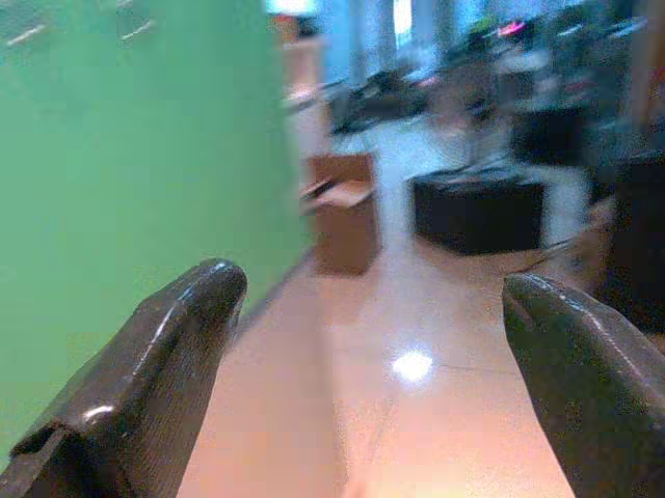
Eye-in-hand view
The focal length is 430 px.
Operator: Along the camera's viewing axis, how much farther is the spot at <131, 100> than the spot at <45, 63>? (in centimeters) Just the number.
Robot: 6.5
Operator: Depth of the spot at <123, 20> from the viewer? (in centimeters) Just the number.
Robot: 34.4
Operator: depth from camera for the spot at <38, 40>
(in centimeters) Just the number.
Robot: 28.6
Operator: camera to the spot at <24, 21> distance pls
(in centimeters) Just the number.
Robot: 27.8
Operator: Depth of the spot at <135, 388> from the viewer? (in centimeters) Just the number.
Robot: 6.0
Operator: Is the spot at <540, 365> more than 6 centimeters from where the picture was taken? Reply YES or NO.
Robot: YES
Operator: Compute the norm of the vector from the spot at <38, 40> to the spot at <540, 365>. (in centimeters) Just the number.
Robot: 35.4
